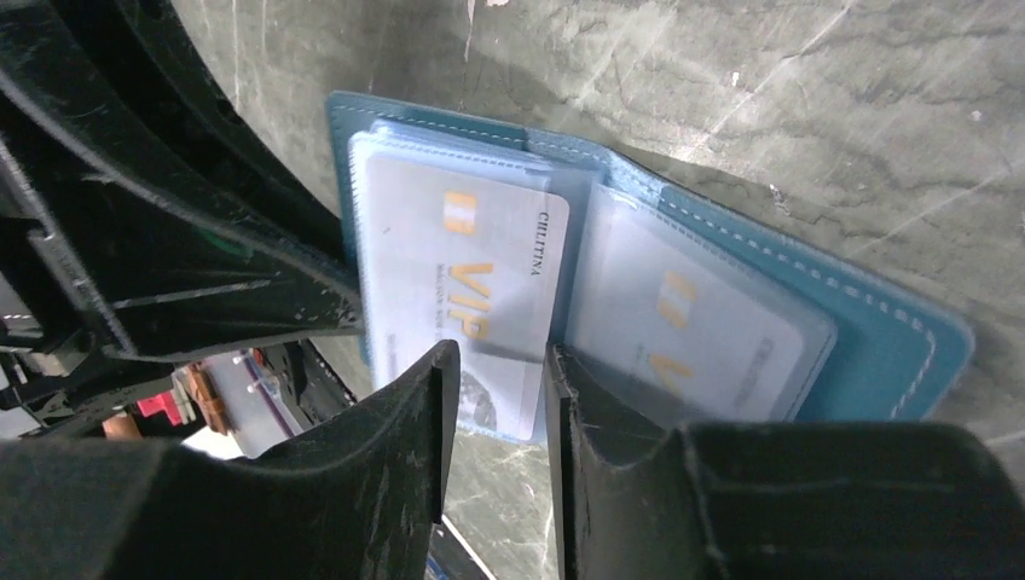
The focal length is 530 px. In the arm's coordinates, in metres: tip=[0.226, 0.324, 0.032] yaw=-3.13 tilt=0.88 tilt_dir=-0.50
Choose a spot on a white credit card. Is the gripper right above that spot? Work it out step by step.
White credit card: at (461, 232)
Going straight down, the gripper lands at: (505, 351)
Offset right in the image: about -0.010 m
Offset up in the image: about 0.035 m
Image right, in the arm's axes = (cos(yaw), sin(yaw)) = (cos(-3.13), sin(-3.13)) = (-1.000, -0.012)
Image up, in the arm's axes = (-sin(yaw), cos(yaw)) = (0.012, -1.000)
Move = offset right * image right + offset up * image up = -0.010 * (-1.000, -0.012) + 0.035 * (0.012, -1.000) = (0.010, -0.035) m
New position = tip + move = (0.226, 0.324) + (0.010, -0.035) = (0.236, 0.289) m
Length of the move = sqrt(0.010^2 + (-0.035)^2) = 0.036 m
Lined up (within 0.02 m)? 0.036 >= 0.02, so no
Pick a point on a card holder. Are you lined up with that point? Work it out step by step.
Card holder: at (895, 365)
Going straight down, the gripper lands at: (505, 351)
Offset right in the image: about 0.084 m
Offset up in the image: about 0.029 m (measured parallel to the ground, though from here the point appears below the landing spot)
Image right, in the arm's axes = (cos(yaw), sin(yaw)) = (cos(-3.13), sin(-3.13)) = (-1.000, -0.012)
Image up, in the arm's axes = (-sin(yaw), cos(yaw)) = (0.012, -1.000)
Move = offset right * image right + offset up * image up = 0.084 * (-1.000, -0.012) + 0.029 * (0.012, -1.000) = (-0.084, -0.030) m
New position = tip + move = (0.226, 0.324) + (-0.084, -0.030) = (0.142, 0.294) m
Length of the move = sqrt((-0.084)^2 + (-0.030)^2) = 0.089 m
Lined up (within 0.02 m)? 0.089 >= 0.02, so no
